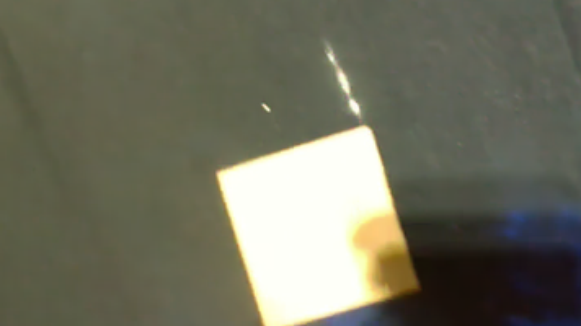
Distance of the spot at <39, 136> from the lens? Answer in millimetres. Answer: 332 millimetres
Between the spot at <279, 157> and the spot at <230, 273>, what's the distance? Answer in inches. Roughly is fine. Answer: 3 inches
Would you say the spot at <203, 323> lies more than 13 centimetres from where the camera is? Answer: yes
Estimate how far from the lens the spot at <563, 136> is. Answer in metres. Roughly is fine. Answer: 0.31 metres
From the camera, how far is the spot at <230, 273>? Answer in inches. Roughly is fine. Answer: 13 inches
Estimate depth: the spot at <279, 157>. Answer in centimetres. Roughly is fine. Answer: 26 centimetres
